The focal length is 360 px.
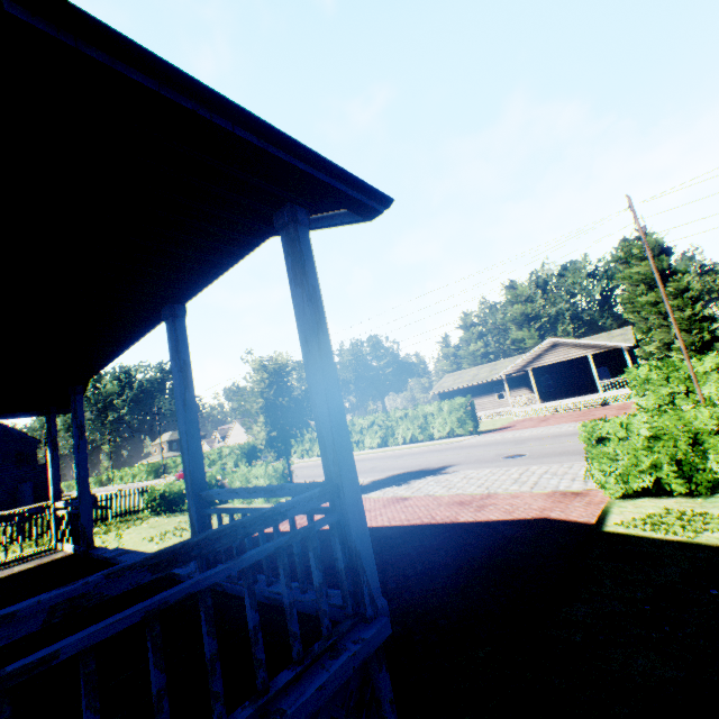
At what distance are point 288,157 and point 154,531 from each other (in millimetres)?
13818

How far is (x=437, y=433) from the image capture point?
29.6 m

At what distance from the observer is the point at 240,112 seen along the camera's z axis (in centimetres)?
218

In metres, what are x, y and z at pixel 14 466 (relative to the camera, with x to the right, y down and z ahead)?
(-32.46, 10.08, 33.78)

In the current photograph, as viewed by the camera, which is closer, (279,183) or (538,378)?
(279,183)

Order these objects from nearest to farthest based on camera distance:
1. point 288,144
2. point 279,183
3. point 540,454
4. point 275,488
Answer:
point 288,144
point 279,183
point 275,488
point 540,454

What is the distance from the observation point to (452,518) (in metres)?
8.70

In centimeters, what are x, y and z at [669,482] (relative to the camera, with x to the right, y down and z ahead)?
(661, 263, 768)

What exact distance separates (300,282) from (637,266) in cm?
8594

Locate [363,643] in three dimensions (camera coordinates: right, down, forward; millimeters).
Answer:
(26, 1894, 2400)

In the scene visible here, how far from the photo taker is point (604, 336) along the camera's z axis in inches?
1478

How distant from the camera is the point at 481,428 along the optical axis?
33000 millimetres

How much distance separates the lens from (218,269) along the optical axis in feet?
13.3

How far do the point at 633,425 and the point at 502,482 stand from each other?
4817 mm

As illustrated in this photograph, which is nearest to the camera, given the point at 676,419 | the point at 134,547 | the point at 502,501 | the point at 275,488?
the point at 275,488

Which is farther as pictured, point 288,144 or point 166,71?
point 288,144

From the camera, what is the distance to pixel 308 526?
2.53 m

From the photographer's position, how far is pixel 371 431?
3366 centimetres

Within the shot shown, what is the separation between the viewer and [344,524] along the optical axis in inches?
110

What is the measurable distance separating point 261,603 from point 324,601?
4.63 ft

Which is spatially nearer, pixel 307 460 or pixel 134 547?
pixel 134 547

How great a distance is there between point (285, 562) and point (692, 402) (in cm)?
2774

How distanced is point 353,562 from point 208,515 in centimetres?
234
